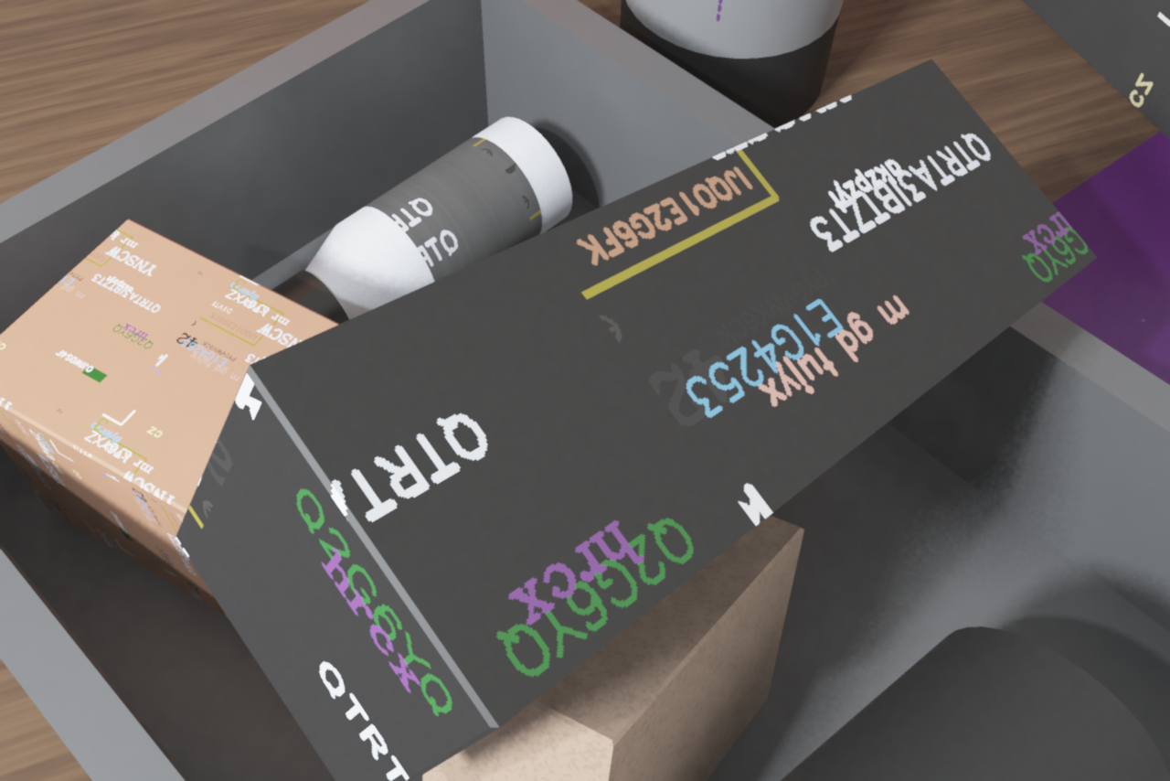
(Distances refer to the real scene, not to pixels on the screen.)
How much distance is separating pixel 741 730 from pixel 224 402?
0.162 metres

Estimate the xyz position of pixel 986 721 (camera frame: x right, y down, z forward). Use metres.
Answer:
(0.088, 0.072, 0.255)

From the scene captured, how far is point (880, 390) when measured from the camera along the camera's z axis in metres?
0.232

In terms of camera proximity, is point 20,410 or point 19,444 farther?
point 19,444

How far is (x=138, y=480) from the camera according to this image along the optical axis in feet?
0.948

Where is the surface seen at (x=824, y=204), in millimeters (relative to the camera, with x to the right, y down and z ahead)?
(52, -40, 252)

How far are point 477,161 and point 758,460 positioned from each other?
21.9 cm

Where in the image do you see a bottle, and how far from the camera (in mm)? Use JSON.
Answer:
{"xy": [438, 222], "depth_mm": 384}

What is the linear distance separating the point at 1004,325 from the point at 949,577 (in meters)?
0.123

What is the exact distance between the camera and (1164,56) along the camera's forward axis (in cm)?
46.4

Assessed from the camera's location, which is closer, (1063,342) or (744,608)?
(744,608)

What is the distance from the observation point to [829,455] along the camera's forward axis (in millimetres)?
218

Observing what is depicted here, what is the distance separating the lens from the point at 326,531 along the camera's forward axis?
0.178m

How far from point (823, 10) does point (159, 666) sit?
0.323 metres

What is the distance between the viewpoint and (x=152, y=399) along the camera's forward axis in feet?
0.993

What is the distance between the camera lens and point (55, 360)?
12.17 inches

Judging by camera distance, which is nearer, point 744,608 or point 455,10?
point 744,608

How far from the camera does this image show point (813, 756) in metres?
0.270
